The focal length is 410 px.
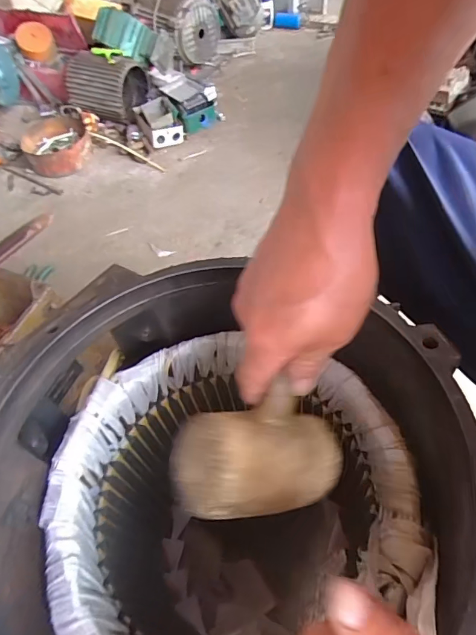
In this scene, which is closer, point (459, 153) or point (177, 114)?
point (459, 153)

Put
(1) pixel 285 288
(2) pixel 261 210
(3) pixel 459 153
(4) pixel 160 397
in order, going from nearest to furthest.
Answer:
(1) pixel 285 288 → (3) pixel 459 153 → (4) pixel 160 397 → (2) pixel 261 210

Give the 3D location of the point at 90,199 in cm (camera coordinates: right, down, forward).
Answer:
(-42.7, -34.2, 119.1)

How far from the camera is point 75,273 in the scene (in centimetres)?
103.8

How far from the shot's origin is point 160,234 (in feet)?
3.561

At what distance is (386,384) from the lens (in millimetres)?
366

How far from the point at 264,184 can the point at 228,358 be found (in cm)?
87.2

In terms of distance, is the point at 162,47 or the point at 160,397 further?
the point at 162,47

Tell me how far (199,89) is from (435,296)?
1.227m

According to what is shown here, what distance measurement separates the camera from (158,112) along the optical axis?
4.140ft

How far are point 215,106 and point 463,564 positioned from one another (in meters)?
1.462

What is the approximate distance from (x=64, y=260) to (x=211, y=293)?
795 mm

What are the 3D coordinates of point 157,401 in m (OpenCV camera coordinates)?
(-0.087, 0.091, 0.446)

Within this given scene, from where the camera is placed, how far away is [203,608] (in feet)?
1.861

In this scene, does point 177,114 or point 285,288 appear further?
point 177,114

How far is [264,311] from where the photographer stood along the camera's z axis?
0.232 meters

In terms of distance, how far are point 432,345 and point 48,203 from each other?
3.814ft

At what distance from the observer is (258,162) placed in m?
1.237

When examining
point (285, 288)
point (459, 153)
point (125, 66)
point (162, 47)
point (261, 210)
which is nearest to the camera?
point (285, 288)

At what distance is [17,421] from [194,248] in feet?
2.428

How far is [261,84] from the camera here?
1.449m

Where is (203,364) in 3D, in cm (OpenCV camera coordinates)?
(-3.6, 4.9, 43.4)

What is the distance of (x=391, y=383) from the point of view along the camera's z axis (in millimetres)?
360
